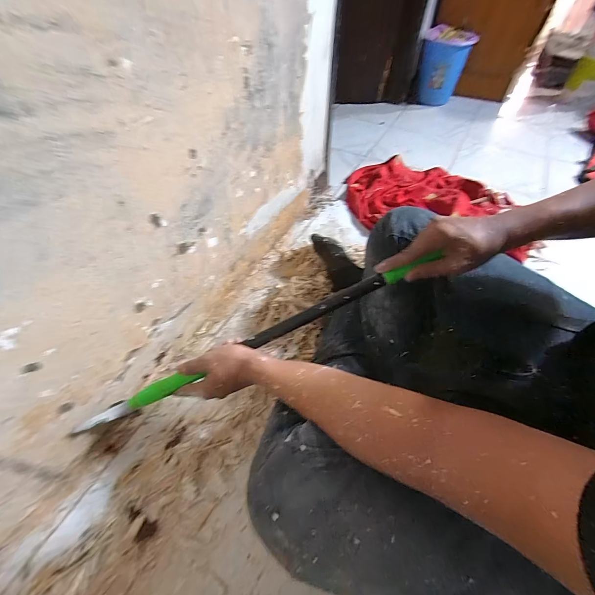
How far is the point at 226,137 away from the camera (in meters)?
0.511

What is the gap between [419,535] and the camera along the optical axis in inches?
10.82

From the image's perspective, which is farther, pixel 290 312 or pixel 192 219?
pixel 290 312

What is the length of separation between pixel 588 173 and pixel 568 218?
0.985 m

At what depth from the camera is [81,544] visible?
1.428ft

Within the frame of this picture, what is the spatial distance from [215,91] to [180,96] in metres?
0.068

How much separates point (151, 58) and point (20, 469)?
1.871 feet

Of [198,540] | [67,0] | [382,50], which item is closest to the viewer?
[67,0]

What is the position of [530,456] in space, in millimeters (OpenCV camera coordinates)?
(169, 115, 214)

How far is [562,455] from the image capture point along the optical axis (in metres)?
0.210

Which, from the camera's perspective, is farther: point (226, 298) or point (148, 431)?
point (226, 298)

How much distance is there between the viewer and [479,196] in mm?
909

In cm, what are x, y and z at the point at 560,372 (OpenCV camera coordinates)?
(33.1, 9.4, 37.1)

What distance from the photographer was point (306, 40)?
59.9 cm

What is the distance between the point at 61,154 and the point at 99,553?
533 millimetres

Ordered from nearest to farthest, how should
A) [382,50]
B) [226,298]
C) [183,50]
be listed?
[183,50]
[226,298]
[382,50]

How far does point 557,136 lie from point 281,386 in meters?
1.624

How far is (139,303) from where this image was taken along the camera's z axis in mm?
484

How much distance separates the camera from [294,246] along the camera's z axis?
838 mm

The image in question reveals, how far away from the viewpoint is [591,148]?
1172mm

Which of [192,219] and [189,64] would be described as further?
[192,219]

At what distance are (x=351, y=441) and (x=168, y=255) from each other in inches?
15.77

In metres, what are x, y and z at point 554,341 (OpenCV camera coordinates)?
(0.362, 0.062, 0.416)
